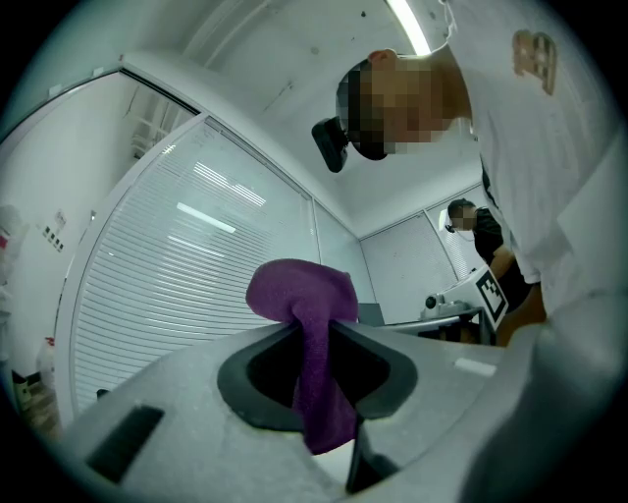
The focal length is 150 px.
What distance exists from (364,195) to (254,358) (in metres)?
2.927

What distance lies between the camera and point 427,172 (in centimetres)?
198.3

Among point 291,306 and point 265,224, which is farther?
point 265,224

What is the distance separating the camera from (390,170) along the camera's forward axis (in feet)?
7.920

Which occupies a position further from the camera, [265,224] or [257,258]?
[265,224]

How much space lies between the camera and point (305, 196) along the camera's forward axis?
61.11 inches

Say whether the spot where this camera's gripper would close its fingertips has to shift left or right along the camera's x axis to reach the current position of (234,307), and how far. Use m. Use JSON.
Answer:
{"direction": "left", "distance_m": 0.350}

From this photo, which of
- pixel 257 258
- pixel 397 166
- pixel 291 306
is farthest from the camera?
pixel 397 166

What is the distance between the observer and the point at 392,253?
2.099m

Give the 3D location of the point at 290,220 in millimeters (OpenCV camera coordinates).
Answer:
(-189, -228, 1169)

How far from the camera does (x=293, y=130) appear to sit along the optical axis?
2.013 m

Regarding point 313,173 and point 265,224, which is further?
point 313,173

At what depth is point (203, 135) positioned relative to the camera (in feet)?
2.313

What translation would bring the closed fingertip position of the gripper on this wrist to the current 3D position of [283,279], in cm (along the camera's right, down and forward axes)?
(-3.4, -2.8, 1.0)

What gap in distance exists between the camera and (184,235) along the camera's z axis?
49.5cm

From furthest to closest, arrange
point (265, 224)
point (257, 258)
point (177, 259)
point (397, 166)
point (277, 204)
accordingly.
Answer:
1. point (397, 166)
2. point (277, 204)
3. point (265, 224)
4. point (257, 258)
5. point (177, 259)

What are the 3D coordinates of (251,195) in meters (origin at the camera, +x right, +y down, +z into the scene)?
(-0.415, -0.350, 0.907)

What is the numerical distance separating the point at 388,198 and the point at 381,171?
66.2 centimetres

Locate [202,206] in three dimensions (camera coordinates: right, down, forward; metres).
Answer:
(-0.537, -0.203, 0.600)

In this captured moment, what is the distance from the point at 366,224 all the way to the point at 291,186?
1.530 m

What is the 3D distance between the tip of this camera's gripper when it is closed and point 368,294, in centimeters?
199.3

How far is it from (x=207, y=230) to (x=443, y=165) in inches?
125.95

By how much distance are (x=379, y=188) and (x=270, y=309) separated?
288.5 cm

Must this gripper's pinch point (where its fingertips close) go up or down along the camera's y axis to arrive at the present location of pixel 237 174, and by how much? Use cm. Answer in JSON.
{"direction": "up", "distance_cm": 55.4}

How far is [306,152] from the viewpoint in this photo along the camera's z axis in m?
2.099

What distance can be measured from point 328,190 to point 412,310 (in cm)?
212.4

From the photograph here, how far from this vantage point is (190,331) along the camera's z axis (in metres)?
0.388
